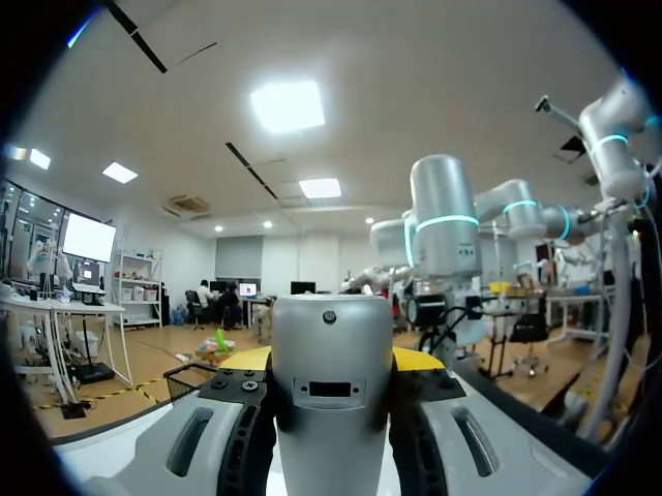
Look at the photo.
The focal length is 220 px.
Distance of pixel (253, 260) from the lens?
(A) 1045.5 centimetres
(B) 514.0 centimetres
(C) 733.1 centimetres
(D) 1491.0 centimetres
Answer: B
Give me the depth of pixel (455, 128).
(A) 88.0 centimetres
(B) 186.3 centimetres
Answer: B
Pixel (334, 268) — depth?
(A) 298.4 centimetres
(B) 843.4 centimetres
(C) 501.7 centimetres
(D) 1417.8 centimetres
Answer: C
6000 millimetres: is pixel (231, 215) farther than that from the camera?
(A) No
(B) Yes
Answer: A
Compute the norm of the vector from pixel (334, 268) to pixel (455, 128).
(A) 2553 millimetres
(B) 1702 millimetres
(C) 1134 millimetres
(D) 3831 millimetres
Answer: D
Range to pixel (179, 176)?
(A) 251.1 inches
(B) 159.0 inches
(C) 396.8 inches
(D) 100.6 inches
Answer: D
